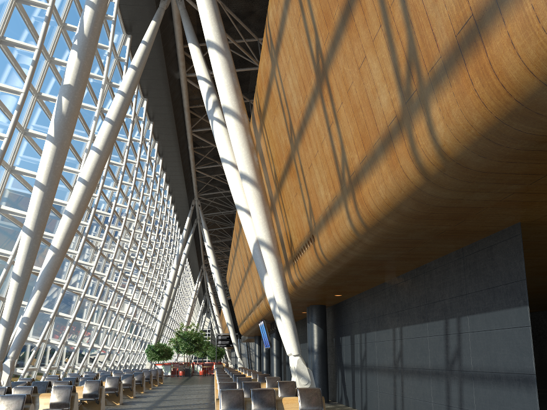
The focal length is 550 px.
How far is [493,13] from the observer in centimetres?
391

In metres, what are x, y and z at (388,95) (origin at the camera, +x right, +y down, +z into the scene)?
(1.21, -1.14, 5.88)

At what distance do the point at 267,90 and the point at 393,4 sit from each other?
6567 millimetres

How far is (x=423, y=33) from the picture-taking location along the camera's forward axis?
4.91 metres

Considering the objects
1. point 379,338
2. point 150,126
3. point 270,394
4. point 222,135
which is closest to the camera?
point 270,394

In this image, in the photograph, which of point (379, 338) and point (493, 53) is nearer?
point (493, 53)

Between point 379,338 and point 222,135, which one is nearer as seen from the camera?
point 379,338

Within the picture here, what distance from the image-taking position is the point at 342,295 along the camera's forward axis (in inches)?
579

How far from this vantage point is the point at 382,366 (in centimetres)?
1221

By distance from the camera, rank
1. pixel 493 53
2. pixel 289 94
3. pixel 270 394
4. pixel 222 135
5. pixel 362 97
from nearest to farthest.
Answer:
pixel 493 53
pixel 362 97
pixel 270 394
pixel 289 94
pixel 222 135

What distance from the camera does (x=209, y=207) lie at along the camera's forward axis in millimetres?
57110

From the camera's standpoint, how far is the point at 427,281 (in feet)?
32.1

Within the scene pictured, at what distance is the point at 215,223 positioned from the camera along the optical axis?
211 ft

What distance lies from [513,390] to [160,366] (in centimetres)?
4033

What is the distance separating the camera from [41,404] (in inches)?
445

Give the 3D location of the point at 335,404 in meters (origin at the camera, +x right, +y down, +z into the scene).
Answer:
(1.87, 5.99, 16.05)

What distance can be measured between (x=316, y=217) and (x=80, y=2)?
11.7 meters

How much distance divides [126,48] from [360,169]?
723 inches

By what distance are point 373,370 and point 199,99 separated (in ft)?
79.7

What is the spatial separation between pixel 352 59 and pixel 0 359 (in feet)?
37.1

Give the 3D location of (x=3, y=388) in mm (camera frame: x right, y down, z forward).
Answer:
(-5740, 3895, 11345)

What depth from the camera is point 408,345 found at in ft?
34.9

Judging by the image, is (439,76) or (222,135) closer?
(439,76)
